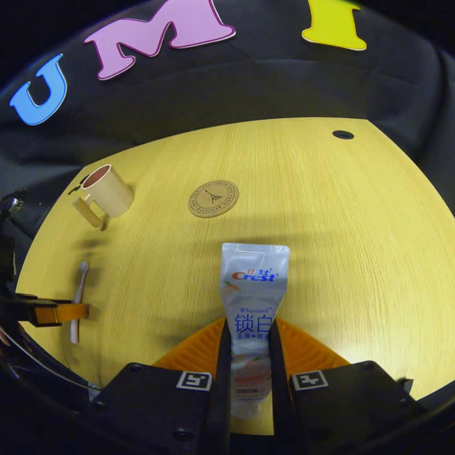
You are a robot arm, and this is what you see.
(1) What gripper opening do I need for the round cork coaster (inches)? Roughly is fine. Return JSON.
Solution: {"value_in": 4}
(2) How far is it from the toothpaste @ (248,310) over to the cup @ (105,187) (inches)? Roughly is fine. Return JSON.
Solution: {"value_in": 14}
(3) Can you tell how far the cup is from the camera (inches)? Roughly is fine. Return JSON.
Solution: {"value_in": 12}
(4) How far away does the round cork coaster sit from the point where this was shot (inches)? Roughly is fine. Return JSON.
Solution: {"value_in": 14}
